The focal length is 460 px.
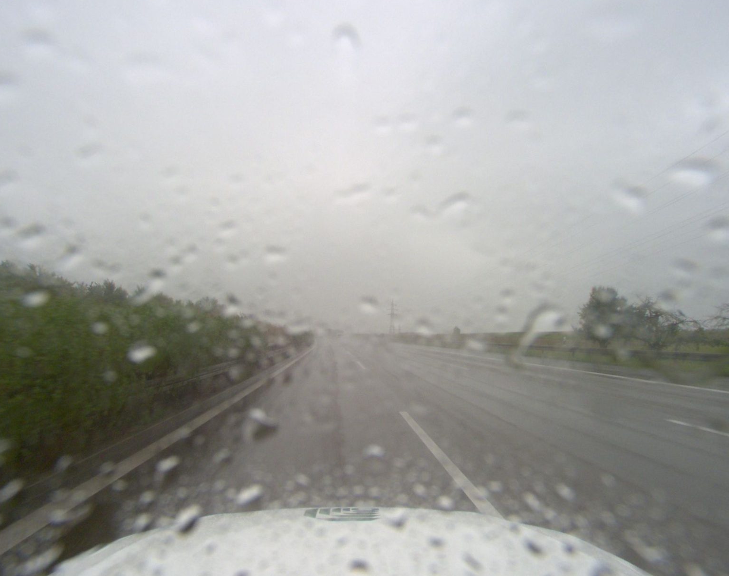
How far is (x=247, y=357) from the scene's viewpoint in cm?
1683

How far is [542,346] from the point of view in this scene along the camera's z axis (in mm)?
31783

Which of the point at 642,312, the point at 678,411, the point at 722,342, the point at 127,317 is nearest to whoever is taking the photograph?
the point at 127,317

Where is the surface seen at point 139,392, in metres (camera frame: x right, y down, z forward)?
(-3.75, 1.71, 7.25)

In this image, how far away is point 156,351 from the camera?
7.88m

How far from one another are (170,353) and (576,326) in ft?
188

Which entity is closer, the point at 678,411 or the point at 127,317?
the point at 127,317

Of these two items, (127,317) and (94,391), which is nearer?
(94,391)

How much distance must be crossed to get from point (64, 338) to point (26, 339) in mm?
965

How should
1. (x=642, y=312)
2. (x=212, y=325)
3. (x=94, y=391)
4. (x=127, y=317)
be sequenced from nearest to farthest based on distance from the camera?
(x=94, y=391) → (x=127, y=317) → (x=212, y=325) → (x=642, y=312)

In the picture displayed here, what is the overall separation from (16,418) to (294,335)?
38.3 m

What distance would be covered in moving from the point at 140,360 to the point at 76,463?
235 cm

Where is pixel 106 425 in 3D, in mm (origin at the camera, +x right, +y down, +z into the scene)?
(-3653, 1914, 6086)

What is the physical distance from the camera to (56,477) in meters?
4.63

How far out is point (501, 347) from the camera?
3932 centimetres

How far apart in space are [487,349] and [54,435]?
38.6m

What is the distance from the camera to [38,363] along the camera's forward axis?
5271 millimetres

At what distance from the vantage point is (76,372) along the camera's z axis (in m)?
5.74

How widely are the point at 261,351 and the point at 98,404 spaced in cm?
1534

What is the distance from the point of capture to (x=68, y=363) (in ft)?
18.3

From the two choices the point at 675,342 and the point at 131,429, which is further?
the point at 675,342

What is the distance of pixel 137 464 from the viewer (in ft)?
17.2

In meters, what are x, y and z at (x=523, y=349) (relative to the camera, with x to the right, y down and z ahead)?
(11.90, 4.75, 35.58)
